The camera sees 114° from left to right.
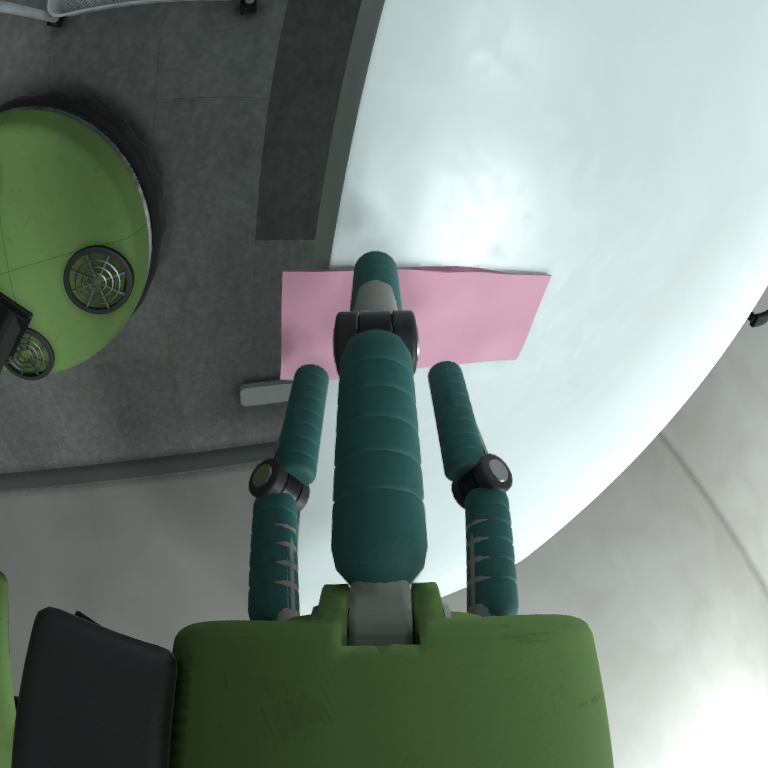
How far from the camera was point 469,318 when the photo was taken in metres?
0.184

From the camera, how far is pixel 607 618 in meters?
1.088

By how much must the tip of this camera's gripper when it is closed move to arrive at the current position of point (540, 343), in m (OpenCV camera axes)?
(0.101, -0.018, 0.095)

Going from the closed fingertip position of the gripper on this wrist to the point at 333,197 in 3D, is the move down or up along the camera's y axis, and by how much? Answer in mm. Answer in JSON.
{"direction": "up", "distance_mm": 60}

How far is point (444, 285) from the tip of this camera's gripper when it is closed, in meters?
0.053

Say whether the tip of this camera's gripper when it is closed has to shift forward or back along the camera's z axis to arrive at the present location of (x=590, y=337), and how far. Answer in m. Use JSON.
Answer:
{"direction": "forward", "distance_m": 0.116}

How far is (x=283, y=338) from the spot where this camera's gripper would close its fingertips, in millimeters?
45

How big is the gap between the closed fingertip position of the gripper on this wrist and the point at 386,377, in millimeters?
70

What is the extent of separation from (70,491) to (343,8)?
1614 millimetres

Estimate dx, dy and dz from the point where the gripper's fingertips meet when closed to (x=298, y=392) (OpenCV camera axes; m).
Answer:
(-0.028, 0.010, 0.002)

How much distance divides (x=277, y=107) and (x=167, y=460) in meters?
1.166

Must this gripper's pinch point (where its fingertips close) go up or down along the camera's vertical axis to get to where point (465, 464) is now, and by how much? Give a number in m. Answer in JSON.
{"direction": "down", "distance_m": 0.032}

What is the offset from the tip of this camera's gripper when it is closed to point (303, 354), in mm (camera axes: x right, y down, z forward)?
(-32, -5, 27)

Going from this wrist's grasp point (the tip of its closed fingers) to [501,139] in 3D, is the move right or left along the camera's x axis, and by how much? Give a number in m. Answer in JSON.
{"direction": "right", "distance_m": 0.047}

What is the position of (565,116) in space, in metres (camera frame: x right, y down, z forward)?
(0.076, -0.111, 0.120)

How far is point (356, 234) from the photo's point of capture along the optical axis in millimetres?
133

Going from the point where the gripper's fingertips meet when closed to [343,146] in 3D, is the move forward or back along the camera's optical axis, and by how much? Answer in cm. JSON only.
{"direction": "back", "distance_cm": 2.0}

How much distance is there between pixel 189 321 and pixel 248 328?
167 mm

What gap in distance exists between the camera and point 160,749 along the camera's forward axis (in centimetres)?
2.7

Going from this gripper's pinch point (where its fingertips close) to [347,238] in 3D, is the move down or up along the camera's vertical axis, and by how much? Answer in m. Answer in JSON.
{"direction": "up", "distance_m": 0.046}
